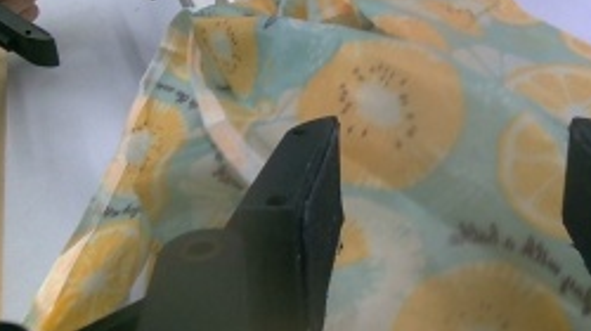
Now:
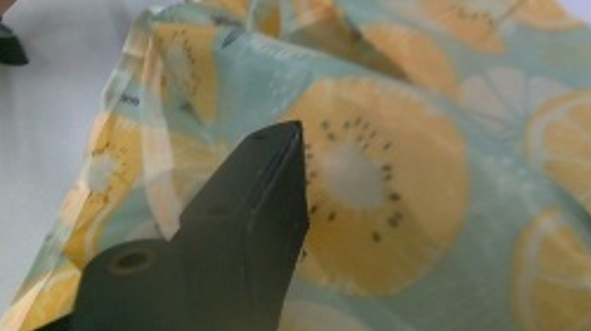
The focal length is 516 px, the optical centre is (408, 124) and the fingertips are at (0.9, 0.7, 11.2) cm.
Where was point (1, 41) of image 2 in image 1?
[40, 43]
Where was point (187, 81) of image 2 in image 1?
[228, 61]
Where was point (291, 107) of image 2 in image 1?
[327, 63]
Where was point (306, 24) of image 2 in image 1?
[328, 17]
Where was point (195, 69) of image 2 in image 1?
[236, 50]
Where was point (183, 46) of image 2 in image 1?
[226, 32]
